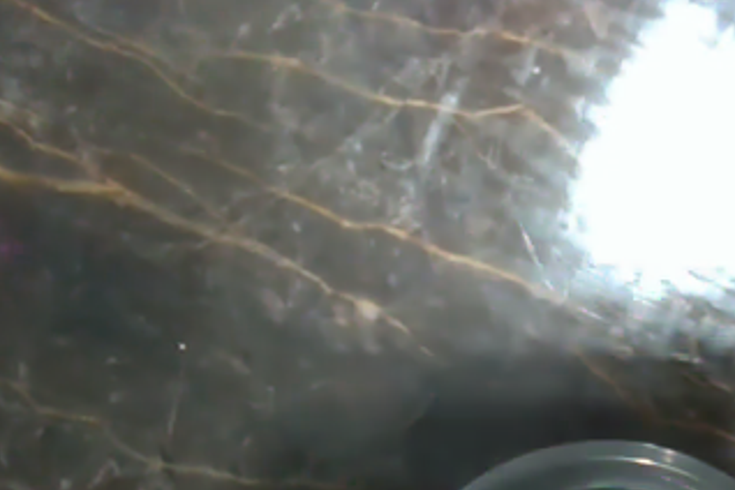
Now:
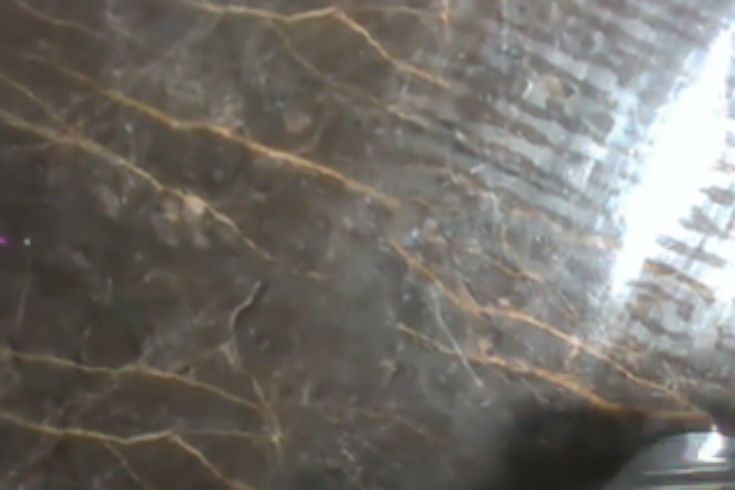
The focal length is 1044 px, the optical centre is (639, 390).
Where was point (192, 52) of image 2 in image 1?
[367, 147]
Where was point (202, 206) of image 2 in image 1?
[374, 311]
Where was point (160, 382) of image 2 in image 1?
out of view
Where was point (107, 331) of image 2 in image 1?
[268, 442]
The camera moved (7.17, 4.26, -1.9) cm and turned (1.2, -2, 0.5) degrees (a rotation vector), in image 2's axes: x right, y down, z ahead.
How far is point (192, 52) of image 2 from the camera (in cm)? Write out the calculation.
Match in image 1: (367, 147)
Lens distortion: small
With the camera's turn undone = (367, 147) rotated by (-1.2, 2, -0.5) degrees = (405, 174)
Disparity in x = 405 - 192 = 213 px
Pixels from centre = 405 - 639 = -234 px
Depth = (focal length * move right - pixels from centre * move ahead) / disparity = (1044 * 7.17 - (-234) * (-1.9)) / 213 = (7485.48 - 444.6) / 213 = 7040.88 / 213 = 33.1 cm
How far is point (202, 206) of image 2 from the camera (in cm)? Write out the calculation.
Match in image 1: (374, 311)
Lens distortion: small
With the camera's turn undone = (374, 311) rotated by (-1.2, 2, -0.5) degrees = (412, 336)
Disparity in x = 412 - 202 = 210 px
Pixels from centre = 412 - 639 = -227 px
Depth = (focal length * move right - pixels from centre * move ahead) / disparity = (1044 * 7.17 - (-227) * (-1.9)) / 210 = (7485.48 - 431.3) / 210 = 7054.18 / 210 = 33.6 cm
